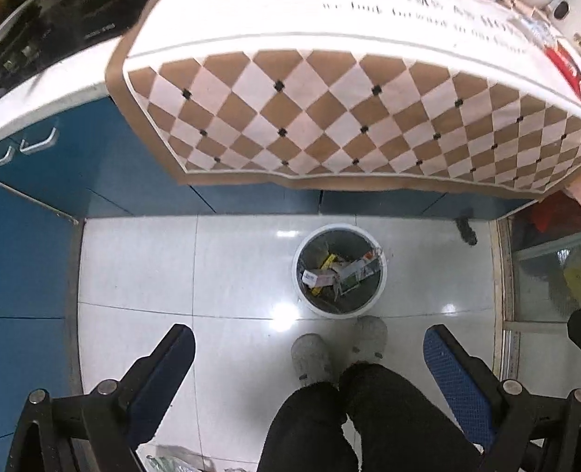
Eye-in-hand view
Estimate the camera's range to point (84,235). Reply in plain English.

The depth of point (84,235) is 1059 mm.

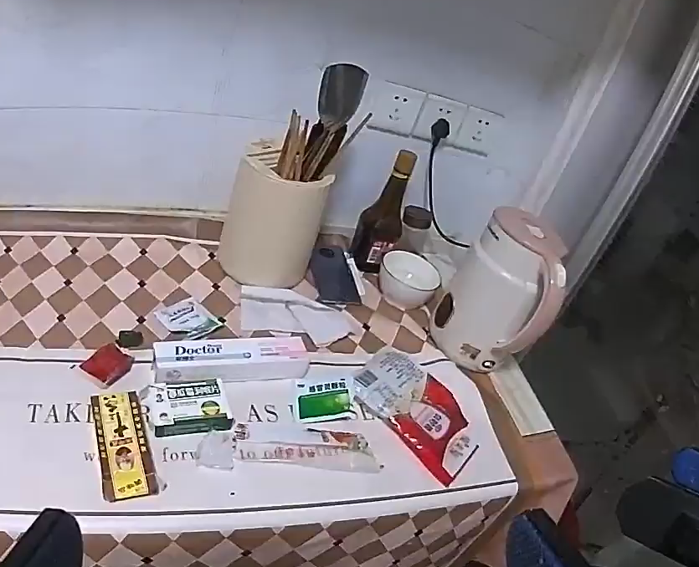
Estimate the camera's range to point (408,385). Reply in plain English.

The depth of point (408,385) is 759 mm.

